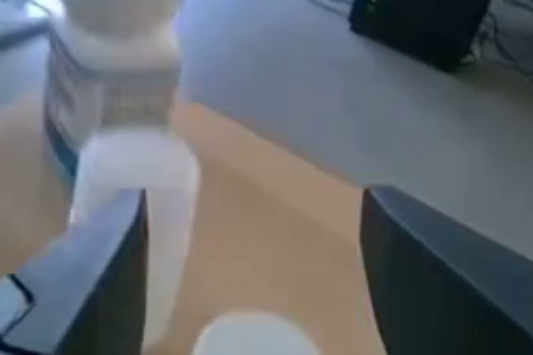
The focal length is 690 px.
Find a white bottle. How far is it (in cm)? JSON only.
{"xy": [112, 39], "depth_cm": 22.6}
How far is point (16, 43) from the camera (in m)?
2.295
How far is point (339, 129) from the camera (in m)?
2.170
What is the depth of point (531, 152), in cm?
225.5
